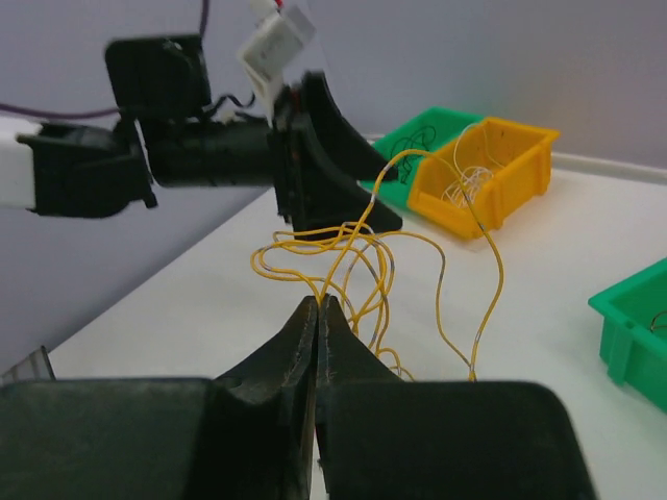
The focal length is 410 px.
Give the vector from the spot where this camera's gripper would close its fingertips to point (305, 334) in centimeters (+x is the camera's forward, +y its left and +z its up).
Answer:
(-4.5, 0.2, -0.1)

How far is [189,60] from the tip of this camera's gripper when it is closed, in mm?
228

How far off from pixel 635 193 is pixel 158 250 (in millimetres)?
742

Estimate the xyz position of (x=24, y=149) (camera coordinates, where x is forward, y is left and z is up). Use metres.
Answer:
(0.270, 0.206, 0.069)

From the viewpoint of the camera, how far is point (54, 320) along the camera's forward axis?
2.212 ft

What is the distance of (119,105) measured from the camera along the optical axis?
29.3cm

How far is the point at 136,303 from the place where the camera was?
2.250ft

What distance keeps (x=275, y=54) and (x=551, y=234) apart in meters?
0.401

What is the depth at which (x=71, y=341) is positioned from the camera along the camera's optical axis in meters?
0.666

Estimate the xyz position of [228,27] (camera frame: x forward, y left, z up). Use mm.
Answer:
(719, 188, 397)

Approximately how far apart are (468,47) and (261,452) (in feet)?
2.302

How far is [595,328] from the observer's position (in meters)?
0.394

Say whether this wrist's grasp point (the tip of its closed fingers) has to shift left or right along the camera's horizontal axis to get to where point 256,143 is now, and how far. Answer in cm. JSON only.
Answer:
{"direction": "left", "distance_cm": 5.4}

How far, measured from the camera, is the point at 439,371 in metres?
0.415

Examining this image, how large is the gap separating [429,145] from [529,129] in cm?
18.5

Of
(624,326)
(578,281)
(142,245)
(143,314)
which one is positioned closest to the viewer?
(624,326)

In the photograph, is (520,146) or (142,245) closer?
(520,146)

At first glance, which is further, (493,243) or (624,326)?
(493,243)

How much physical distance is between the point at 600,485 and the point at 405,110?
2.222ft

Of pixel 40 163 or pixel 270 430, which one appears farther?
pixel 40 163

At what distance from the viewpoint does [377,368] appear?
83 mm

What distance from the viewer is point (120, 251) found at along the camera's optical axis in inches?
27.93

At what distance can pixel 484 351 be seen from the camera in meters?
0.416

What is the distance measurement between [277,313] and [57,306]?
1.299ft

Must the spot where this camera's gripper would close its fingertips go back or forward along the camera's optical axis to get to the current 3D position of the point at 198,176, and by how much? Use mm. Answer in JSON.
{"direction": "forward", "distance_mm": 183}

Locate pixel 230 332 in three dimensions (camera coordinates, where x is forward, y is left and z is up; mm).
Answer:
(557, 142, -108)

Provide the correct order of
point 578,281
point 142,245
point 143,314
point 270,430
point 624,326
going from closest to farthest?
point 270,430 < point 624,326 < point 578,281 < point 143,314 < point 142,245
